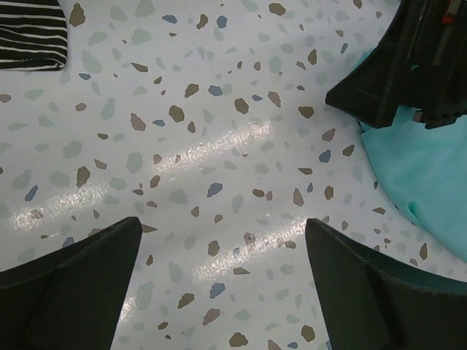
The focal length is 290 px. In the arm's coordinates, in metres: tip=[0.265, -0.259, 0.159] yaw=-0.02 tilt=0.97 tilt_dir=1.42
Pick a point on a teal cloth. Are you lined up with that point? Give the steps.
Teal cloth: at (419, 163)
Where the gripper would land if lowered straight down: (200, 217)
Gap right in the image ≈ 0.258 m
Gap up in the image ≈ 0.063 m
Image right, in the arm's axes = (cos(yaw), sin(yaw)) = (cos(-0.02), sin(-0.02)) = (1.000, -0.020)
Image up, in the arm's axes = (-sin(yaw), cos(yaw)) = (0.020, 1.000)
Move = gap right · image right + gap up · image up = 0.258 · (1.000, -0.020) + 0.063 · (0.020, 1.000) = (0.259, 0.058) m
New position = tip + move = (0.265, -0.259) + (0.259, 0.058) = (0.524, -0.201) m
Length of the move = √(0.259² + 0.058²) = 0.265 m
Lined up (within 0.02 m)? 0.265 ≥ 0.02, so no
